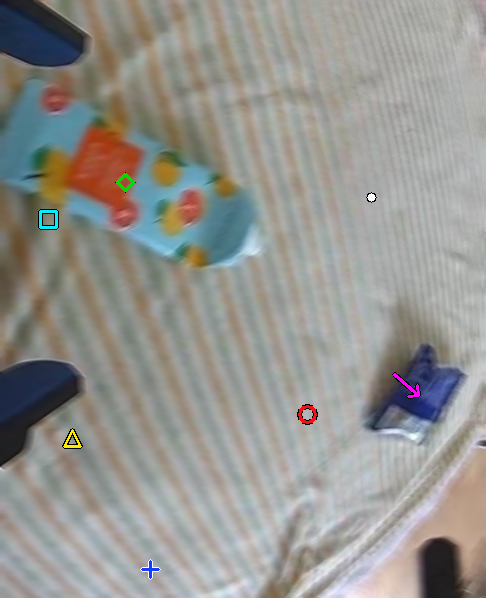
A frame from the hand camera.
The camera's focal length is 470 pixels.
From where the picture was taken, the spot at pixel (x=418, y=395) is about 11.4 inches away.
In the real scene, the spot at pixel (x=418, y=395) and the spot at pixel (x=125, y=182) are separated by 9.1 inches, point to point.
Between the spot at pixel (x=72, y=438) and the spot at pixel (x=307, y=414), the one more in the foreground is the spot at pixel (x=72, y=438).
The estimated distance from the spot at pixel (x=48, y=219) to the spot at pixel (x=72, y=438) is 3.4 inches.
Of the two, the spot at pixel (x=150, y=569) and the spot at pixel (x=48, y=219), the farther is the spot at pixel (x=150, y=569).
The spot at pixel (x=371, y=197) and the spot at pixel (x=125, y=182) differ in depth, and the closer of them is the spot at pixel (x=125, y=182).
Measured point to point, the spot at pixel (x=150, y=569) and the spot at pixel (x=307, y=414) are 4.7 inches apart.
